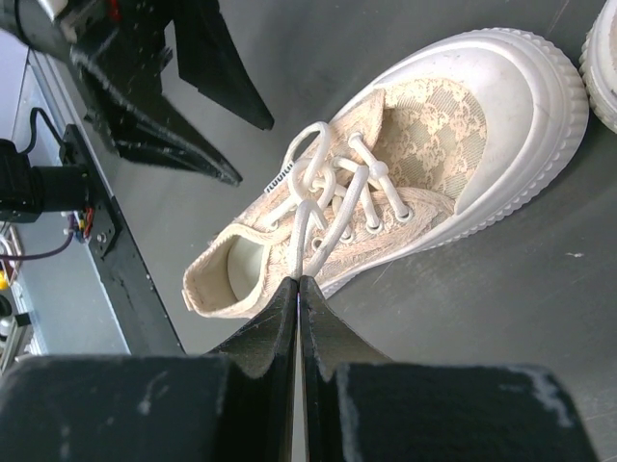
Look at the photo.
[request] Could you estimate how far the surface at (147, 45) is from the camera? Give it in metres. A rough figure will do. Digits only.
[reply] 0.22
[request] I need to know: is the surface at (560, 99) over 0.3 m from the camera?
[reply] no
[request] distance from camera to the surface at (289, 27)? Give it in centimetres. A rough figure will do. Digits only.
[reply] 28
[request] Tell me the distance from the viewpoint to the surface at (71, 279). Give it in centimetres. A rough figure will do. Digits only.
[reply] 62
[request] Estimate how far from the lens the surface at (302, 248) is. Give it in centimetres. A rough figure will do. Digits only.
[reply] 15
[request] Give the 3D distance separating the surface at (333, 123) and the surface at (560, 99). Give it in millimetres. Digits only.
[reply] 108
